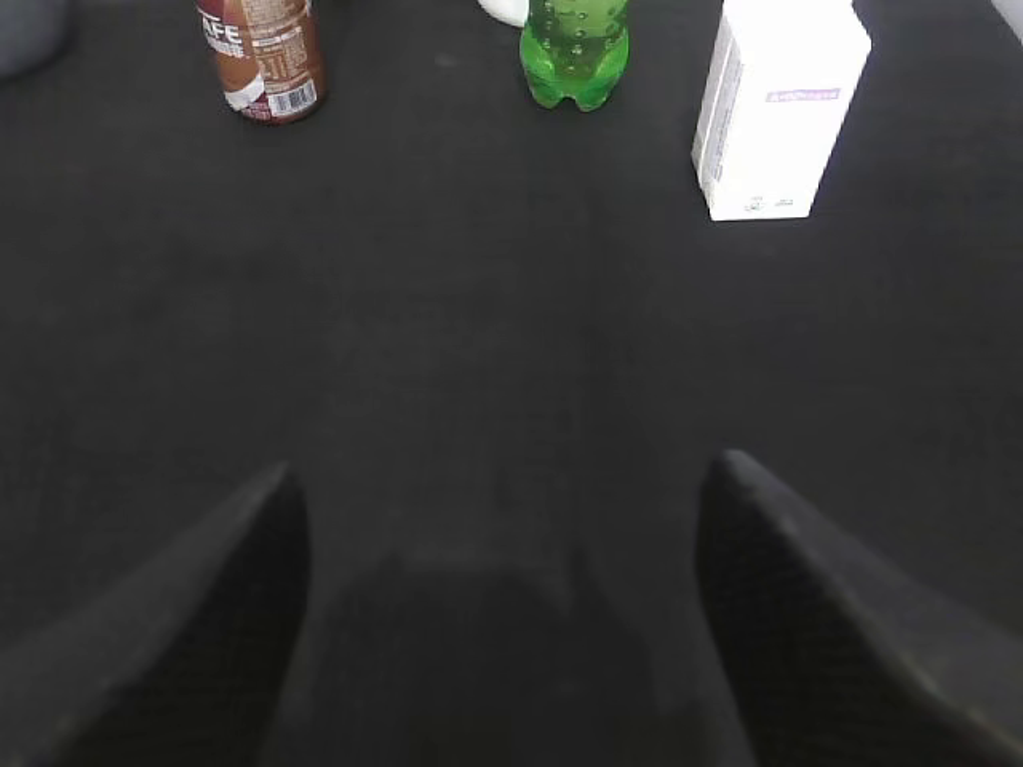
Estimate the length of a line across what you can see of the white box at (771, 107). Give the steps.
True span ≈ 6.3 cm
Endpoints: (704, 93), (843, 123)
Span in pixels = √((843 - 704)² + (123 - 93)²) = 142 px
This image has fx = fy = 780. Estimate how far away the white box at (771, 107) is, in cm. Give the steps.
Depth = focal length × true span / span in pixels = 780 × 6.3 / 142 = 34.6 cm
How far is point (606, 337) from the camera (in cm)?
33.2
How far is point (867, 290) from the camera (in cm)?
34.3
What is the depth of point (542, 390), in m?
0.317
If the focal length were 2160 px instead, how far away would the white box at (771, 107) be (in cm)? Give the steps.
Depth = focal length × true span / span in pixels = 2160 × 6.3 / 142 = 95.8 cm
